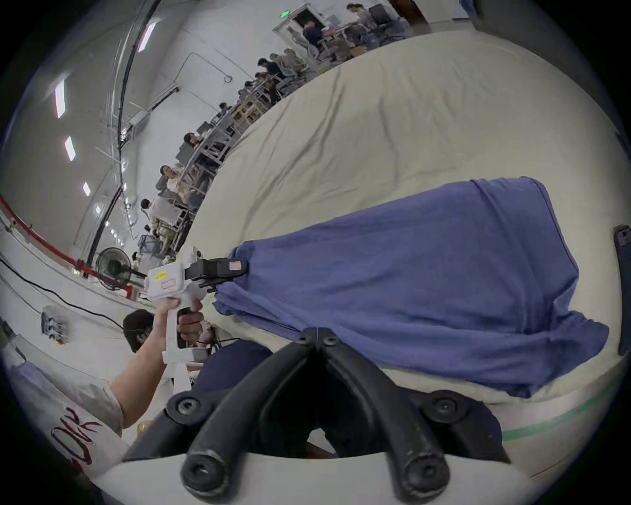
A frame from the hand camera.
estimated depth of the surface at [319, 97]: 58.3 cm.
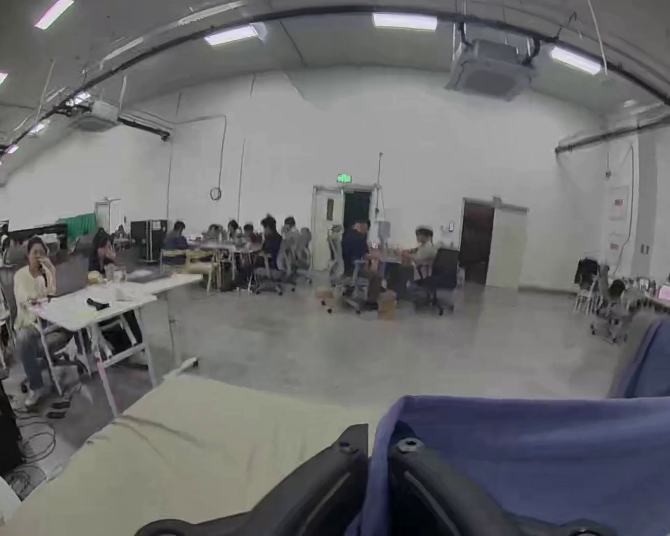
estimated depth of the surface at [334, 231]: 394.2 cm.
